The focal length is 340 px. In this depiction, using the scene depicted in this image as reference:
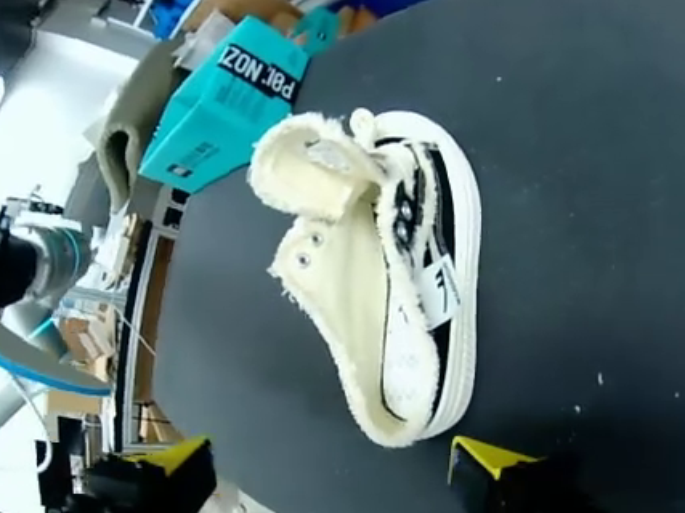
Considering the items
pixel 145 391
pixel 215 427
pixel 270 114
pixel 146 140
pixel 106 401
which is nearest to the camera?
pixel 215 427

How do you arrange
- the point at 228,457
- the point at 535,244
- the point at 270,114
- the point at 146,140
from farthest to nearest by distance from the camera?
the point at 146,140, the point at 270,114, the point at 228,457, the point at 535,244

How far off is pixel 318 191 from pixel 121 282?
140.4cm

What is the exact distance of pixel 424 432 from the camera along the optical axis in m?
0.181

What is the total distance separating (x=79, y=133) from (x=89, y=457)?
2.951m

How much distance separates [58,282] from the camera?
0.317 meters

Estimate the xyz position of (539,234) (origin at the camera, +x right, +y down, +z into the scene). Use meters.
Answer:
(0.135, -0.020, 0.203)

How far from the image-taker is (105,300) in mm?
1091

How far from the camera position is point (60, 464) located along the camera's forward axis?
1.646 meters

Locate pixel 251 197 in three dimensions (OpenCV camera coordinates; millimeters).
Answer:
(-140, -94, 506)

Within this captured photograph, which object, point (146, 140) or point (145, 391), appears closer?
point (145, 391)

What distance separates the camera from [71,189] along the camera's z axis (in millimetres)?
2198

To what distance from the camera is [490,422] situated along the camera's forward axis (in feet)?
0.607

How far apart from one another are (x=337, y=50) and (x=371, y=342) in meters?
0.480

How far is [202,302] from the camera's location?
52.4 centimetres

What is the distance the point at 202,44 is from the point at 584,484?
2.162 m

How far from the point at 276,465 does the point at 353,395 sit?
0.176m

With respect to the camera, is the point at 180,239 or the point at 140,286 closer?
the point at 180,239

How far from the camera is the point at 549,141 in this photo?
21.4 cm

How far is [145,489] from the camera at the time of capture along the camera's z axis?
5.2 centimetres

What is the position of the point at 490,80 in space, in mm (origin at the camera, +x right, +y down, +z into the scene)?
(139, -173, 268)

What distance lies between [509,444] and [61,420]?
10.796ft

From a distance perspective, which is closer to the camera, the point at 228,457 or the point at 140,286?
the point at 228,457
